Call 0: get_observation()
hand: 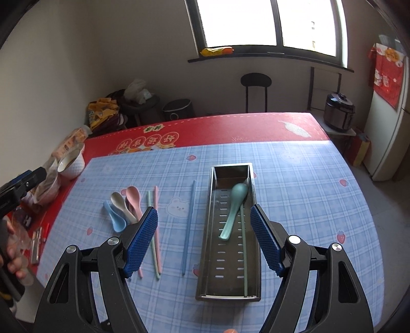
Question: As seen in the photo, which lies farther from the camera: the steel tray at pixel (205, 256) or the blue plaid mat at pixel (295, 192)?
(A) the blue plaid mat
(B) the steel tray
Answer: A

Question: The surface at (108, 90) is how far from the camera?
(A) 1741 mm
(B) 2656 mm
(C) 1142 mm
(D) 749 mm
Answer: C

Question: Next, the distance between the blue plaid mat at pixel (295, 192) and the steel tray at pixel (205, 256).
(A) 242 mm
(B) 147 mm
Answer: A

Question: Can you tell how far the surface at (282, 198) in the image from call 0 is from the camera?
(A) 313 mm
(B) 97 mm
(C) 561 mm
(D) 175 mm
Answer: A

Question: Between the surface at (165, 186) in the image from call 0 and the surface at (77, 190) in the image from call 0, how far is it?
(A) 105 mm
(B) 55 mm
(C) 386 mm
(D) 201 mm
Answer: C

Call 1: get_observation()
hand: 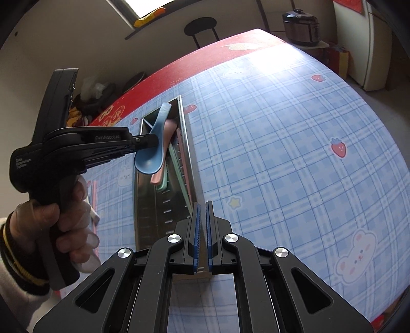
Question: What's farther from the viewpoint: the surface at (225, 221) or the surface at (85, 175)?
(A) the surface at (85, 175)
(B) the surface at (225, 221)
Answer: A

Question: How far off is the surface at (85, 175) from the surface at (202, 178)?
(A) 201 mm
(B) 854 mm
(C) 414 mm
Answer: C

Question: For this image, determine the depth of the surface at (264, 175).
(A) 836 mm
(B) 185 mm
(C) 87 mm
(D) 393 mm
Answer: B

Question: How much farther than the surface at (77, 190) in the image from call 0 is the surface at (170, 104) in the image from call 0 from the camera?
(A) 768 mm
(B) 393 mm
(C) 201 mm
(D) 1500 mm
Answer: A

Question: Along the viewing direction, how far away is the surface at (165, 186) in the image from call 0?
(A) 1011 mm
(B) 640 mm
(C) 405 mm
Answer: C

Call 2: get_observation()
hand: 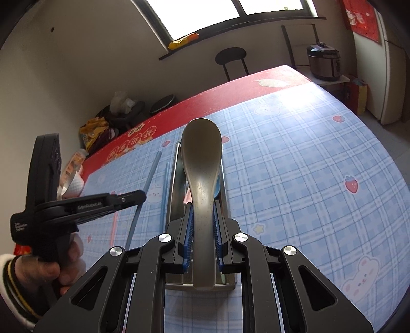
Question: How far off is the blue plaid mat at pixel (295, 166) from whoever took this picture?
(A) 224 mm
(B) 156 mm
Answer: A

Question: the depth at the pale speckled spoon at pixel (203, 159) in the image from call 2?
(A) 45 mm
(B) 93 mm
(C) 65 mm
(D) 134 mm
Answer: D

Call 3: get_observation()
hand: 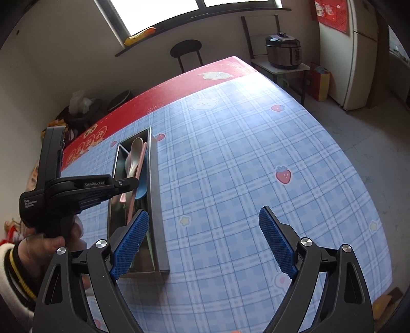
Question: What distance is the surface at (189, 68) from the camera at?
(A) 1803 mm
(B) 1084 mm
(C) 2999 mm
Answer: B

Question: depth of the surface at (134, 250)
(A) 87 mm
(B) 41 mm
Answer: A

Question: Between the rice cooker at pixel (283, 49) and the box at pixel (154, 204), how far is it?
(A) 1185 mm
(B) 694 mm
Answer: A

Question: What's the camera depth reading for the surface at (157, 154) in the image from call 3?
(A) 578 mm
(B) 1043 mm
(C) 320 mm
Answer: C

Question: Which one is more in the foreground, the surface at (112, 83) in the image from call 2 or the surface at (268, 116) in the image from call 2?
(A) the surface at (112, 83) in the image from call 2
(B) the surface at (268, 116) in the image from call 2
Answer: B

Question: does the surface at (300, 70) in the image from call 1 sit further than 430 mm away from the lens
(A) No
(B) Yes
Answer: A

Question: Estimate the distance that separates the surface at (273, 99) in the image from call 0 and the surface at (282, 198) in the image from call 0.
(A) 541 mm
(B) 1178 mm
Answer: B

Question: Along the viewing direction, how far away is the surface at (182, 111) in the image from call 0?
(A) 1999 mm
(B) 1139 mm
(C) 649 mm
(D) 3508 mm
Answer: B

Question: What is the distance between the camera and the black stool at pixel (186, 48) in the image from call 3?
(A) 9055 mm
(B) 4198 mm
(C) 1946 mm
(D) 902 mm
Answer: D

